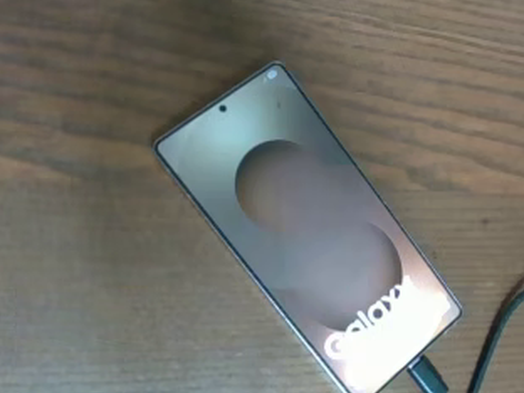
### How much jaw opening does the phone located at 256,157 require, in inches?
About 3.0 in.

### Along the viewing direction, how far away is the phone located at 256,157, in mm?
Roughly 263 mm from the viewpoint.

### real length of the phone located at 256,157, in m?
0.162 m end to end.

